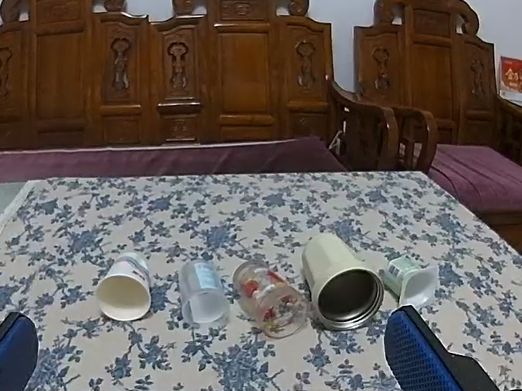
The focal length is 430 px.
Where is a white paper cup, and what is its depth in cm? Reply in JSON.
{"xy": [125, 295], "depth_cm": 53.4}
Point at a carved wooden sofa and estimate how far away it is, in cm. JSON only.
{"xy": [100, 106], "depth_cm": 160.0}
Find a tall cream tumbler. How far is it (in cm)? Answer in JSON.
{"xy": [338, 282], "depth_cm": 53.8}
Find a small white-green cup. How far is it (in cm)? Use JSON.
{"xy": [413, 280], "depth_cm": 53.8}
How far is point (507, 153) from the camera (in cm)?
152.7
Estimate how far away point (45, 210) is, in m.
0.832
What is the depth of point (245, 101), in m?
1.617
